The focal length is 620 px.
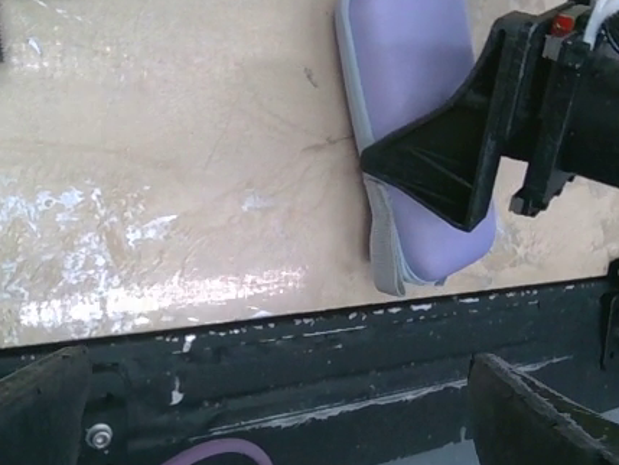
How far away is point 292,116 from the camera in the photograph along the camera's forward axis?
35.9 centimetres

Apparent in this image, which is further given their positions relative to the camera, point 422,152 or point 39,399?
point 422,152

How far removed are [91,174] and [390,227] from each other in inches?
6.57

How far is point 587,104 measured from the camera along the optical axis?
27.4 centimetres

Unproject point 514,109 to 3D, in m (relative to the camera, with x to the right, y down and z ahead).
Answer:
(0.088, -0.053, 0.268)

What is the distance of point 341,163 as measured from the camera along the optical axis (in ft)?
1.249

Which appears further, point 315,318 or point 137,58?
point 315,318

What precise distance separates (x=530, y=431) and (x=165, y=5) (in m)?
0.279

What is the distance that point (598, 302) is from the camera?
528mm

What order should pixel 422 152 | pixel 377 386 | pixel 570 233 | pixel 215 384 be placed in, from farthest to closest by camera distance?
pixel 570 233 → pixel 377 386 → pixel 215 384 → pixel 422 152

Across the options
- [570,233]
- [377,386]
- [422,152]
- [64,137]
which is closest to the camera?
[64,137]

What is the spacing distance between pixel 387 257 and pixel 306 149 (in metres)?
0.080

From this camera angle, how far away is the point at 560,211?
490mm

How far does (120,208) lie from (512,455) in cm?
25.2

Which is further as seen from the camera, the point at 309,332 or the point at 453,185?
the point at 309,332

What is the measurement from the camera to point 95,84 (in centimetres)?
30.3

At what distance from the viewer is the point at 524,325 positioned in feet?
1.589

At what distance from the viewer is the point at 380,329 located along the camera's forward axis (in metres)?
0.411

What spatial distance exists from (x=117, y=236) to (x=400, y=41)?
0.179 m

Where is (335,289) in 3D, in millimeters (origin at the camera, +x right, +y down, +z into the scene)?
(17, 36, 393)

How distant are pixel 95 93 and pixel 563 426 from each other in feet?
0.892

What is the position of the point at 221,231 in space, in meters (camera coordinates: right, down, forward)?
(-0.049, 0.000, 0.348)

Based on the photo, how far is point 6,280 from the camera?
0.296 meters
